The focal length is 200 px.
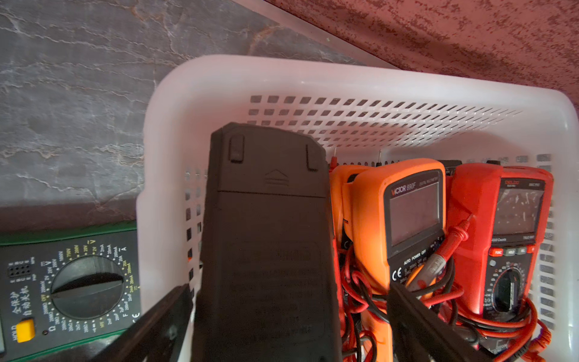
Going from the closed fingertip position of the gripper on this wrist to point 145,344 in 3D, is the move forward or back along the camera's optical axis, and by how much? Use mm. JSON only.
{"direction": "back", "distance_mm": 28}

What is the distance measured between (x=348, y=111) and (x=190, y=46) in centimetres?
16.1

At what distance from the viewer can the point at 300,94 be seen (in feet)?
0.406

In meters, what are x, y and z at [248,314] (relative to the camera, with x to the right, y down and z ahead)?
(-0.016, 0.051, 0.082)

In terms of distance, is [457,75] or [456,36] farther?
[457,75]

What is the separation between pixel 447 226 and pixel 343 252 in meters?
0.112

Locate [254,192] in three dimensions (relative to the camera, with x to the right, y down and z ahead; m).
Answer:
(-0.016, 0.006, 0.096)

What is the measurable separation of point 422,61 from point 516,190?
0.180m

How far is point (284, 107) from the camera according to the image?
133mm

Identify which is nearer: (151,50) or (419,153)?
(151,50)

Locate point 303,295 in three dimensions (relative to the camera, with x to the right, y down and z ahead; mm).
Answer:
(7, 49, 93)

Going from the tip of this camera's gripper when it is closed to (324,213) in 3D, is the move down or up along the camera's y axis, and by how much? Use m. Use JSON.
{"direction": "up", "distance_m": 0.034}

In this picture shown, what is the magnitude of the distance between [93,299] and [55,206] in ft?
0.259

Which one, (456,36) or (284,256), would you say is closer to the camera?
(284,256)

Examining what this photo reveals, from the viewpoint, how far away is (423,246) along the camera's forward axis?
0.153 meters

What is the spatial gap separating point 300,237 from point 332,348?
0.047 metres

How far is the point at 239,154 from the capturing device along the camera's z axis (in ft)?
0.323

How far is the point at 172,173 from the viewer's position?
0.316 feet

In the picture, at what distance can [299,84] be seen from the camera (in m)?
0.116

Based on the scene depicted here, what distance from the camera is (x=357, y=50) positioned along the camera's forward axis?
25.6cm

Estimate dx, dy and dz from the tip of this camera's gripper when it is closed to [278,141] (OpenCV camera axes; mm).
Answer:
(-5, -69, 13)

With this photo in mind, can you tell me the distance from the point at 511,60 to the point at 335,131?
239 millimetres

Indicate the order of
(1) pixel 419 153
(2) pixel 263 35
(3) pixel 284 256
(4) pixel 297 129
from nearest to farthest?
(3) pixel 284 256 → (4) pixel 297 129 → (2) pixel 263 35 → (1) pixel 419 153

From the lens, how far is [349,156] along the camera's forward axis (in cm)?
23.5

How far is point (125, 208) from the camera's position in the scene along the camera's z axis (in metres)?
0.180

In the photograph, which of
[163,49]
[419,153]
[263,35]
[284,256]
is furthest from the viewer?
[419,153]

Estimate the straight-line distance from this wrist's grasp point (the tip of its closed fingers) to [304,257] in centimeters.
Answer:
1.8
